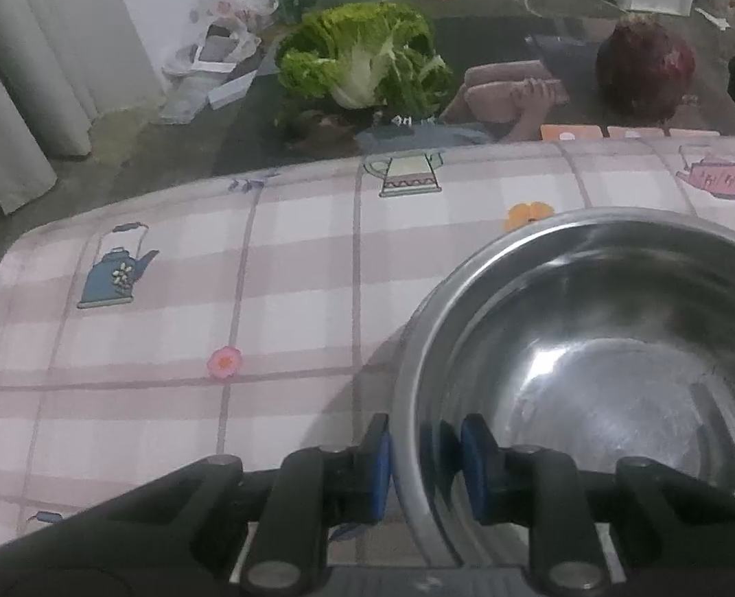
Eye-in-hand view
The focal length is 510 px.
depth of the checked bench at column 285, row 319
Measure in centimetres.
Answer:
Depth: 29.0 centimetres.
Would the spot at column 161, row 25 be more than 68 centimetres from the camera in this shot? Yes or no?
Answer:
yes
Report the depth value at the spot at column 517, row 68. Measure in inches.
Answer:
I'd estimate 19.0 inches.
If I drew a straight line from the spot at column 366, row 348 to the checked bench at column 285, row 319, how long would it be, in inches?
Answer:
They're about 2.1 inches apart.
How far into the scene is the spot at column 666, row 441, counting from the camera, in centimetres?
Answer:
I'd say 15.6 centimetres.
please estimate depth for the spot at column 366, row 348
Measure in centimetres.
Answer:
Estimated at 27.1 centimetres.
